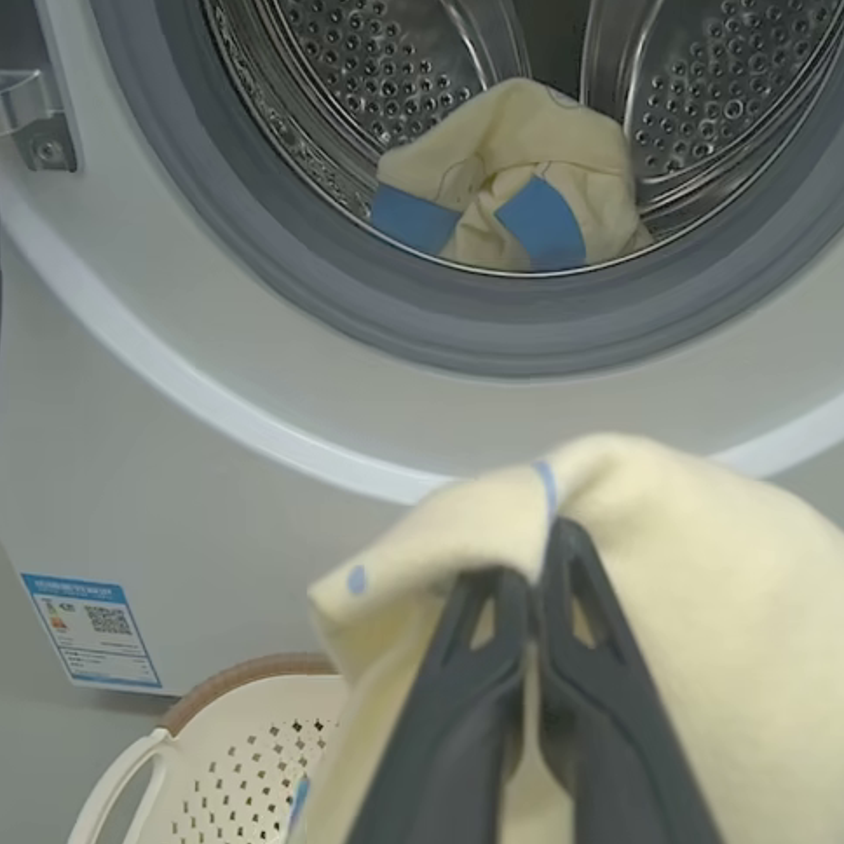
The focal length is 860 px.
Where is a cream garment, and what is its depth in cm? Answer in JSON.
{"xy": [503, 197], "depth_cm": 47.2}
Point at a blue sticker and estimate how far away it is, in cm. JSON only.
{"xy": [84, 611], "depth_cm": 53.8}
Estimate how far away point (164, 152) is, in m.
0.37
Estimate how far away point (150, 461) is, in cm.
45.5
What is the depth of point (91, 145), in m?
0.37
